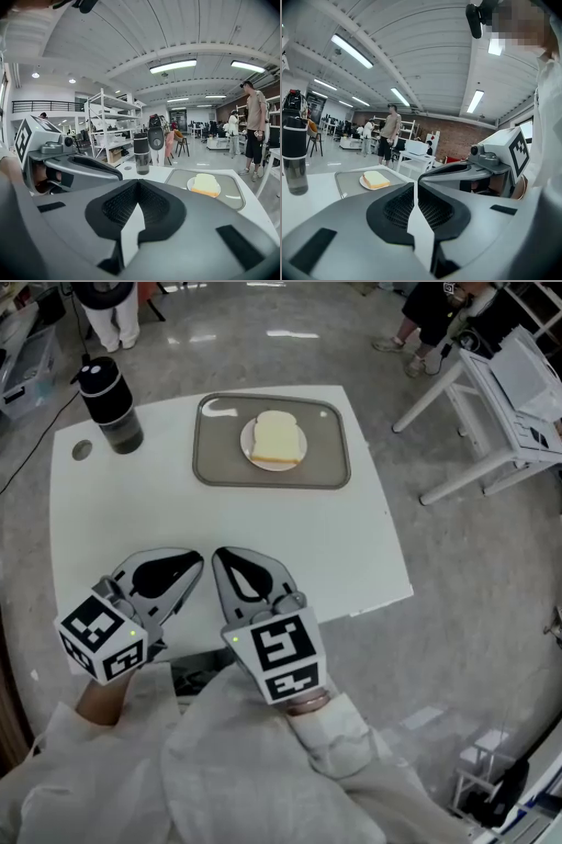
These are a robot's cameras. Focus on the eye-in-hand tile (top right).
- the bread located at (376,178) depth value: 38 centimeters
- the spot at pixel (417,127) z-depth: 442 centimeters
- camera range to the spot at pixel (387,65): 163 centimeters
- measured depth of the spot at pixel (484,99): 227 centimeters
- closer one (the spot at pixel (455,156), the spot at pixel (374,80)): The spot at pixel (374,80)
